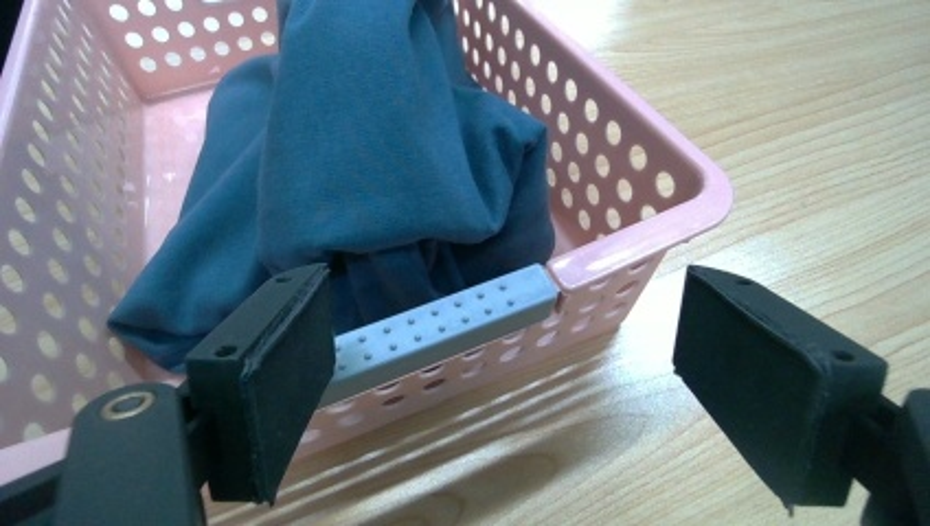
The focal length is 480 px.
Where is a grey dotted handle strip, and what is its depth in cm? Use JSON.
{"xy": [422, 336], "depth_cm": 11.1}
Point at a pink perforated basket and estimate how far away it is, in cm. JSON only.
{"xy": [117, 62], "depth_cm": 28.8}
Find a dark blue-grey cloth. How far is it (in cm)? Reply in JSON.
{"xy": [369, 172], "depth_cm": 12.7}
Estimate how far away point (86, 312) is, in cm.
16.8
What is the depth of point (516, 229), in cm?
16.8
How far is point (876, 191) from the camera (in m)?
0.253
